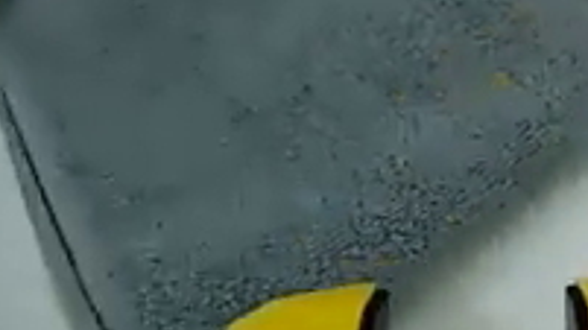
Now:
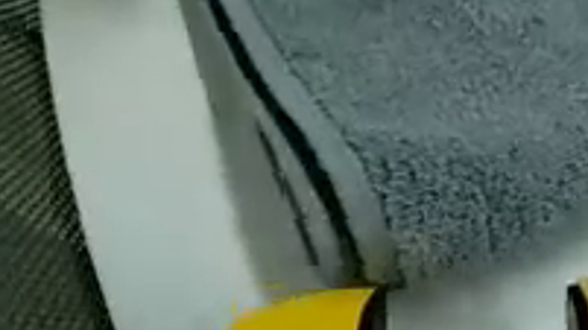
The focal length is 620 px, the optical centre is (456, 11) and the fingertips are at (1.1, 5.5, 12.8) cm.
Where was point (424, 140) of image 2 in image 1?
[176, 254]
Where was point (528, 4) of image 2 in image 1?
[299, 72]
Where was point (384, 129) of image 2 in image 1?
[141, 248]
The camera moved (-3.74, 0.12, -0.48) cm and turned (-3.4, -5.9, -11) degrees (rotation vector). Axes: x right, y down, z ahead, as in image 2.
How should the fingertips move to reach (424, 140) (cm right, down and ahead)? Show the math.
Same point in image 1: (176, 254)
Lens distortion: too large to triangulate
Estimated depth ≈ 13.9 cm
Right of the camera = (x - centre x) * depth / focal length = (424 - 456) * 13.9 / 620 = -0.7 cm
Down from the camera = (y - centre y) * depth / focal length = (140 - 11) * 13.9 / 620 = 2.9 cm
Offset = (right, down, depth) - fingertips = (-0.7, 2.9, 13.9) - (1.1, 5.5, 12.8) = (-1.8, -2.6, 1.1) cm
Would the fingertips close on that exact spot? no
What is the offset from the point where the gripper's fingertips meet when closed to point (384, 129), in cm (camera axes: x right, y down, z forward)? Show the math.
Same point in image 1: (141, 248)
Lens distortion: too large to triangulate
Estimated depth ≈ 14.0 cm
Right of the camera = (x - centre x) * depth / focal length = (384 - 456) * 14.0 / 620 = -1.6 cm
Down from the camera = (y - centre y) * depth / focal length = (129 - 11) * 14.0 / 620 = 2.7 cm
Offset = (right, down, depth) - fingertips = (-1.6, 2.7, 14.0) - (1.1, 5.5, 12.8) = (-2.7, -2.8, 1.2) cm
Would the fingertips close on that exact spot? no
